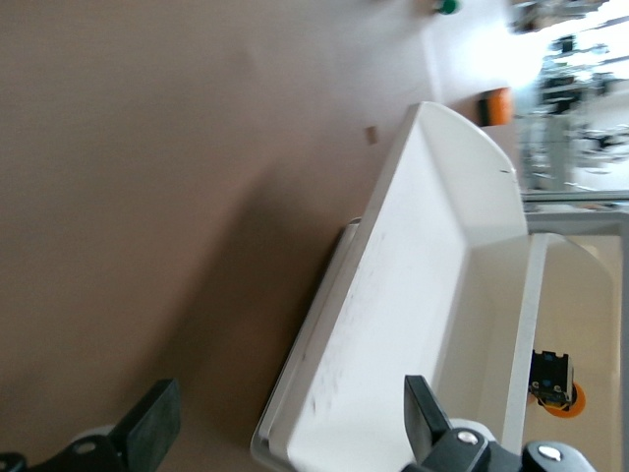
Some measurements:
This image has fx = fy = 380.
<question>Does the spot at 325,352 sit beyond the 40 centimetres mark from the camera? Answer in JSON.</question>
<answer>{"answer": false}</answer>
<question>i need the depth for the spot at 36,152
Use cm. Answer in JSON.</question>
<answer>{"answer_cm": 21.8}</answer>
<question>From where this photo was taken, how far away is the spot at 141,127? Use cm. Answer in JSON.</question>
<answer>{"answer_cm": 26.9}</answer>
